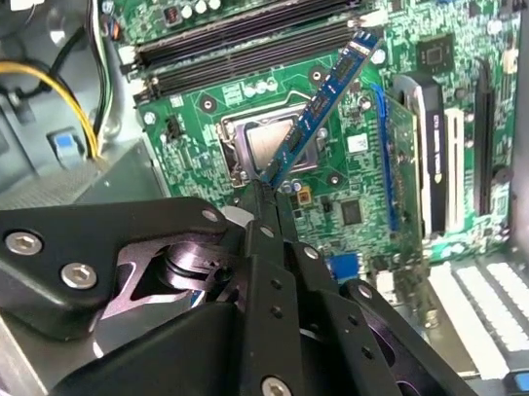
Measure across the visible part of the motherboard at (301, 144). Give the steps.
Actual size ≈ 25.3 cm
Edge pixels: (148, 144), (511, 144)
Size in the image = 511 - 148 = 363 px
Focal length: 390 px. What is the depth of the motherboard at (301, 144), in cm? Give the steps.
Depth = focal length * actual size / size in the image = 390 * 25.3 / 363 = 27.2 cm
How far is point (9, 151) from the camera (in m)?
0.293
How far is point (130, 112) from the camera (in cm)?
28.4
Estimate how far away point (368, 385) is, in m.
0.077
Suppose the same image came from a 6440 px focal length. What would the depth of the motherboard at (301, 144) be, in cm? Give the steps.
Depth = focal length * actual size / size in the image = 6440 * 25.3 / 363 = 448.8 cm
